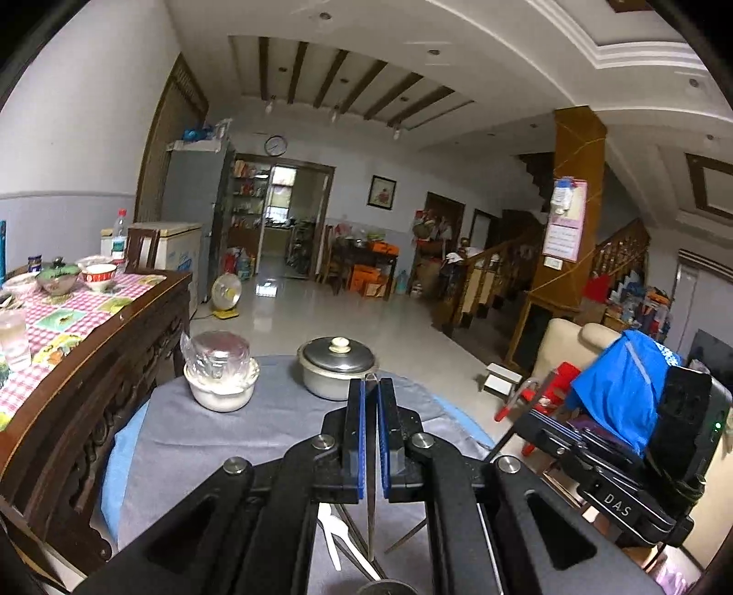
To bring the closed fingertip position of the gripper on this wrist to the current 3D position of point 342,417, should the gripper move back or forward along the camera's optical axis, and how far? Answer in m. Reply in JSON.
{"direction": "back", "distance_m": 0.037}

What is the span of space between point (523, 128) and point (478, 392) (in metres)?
3.354

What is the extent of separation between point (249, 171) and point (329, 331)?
328.9 centimetres

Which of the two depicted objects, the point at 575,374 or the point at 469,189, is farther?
the point at 469,189

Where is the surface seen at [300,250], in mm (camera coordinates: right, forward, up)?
(-1210, 4995, 1169)

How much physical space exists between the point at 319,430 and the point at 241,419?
0.175 meters

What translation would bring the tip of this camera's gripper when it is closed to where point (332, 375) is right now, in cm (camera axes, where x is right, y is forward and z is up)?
(-8.0, 53.0, -11.4)

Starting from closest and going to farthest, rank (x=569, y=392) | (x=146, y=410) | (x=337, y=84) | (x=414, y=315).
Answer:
(x=146, y=410) < (x=569, y=392) < (x=337, y=84) < (x=414, y=315)

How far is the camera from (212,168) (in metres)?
2.304

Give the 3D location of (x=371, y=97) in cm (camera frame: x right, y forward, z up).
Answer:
(7.3, 283.6, 279.8)

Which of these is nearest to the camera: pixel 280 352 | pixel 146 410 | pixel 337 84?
pixel 146 410

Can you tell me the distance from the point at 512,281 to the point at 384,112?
119.29 inches

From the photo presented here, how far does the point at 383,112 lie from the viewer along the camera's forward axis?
10.825 ft

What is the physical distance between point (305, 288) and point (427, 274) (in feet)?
7.497

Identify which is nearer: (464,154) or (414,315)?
(414,315)

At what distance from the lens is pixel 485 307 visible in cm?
353.5

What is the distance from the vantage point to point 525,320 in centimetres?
224.1

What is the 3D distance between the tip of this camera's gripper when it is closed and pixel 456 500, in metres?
0.081

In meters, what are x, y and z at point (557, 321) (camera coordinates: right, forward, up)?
(1.393, 1.703, -0.057)

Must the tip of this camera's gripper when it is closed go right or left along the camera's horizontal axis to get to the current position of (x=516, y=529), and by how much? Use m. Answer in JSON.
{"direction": "right", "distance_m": 0.034}

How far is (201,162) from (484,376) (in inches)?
139.86

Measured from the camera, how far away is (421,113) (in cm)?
303.6

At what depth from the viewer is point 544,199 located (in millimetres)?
4332

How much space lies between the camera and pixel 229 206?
3.572 meters

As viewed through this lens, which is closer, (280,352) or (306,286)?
(280,352)

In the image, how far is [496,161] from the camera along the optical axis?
4449 millimetres

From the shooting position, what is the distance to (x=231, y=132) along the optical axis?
11.683 ft
